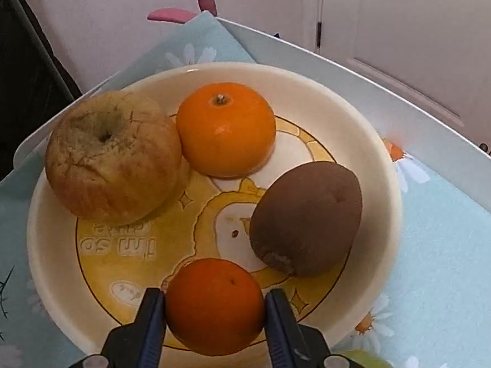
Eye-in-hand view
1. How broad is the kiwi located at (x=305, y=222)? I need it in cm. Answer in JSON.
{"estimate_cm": 4.6}
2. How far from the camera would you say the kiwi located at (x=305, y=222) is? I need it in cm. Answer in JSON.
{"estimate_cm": 14.2}
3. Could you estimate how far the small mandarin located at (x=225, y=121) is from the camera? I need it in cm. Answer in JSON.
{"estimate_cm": 17.1}
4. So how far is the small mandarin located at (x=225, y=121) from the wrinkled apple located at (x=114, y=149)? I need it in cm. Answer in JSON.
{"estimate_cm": 5.9}
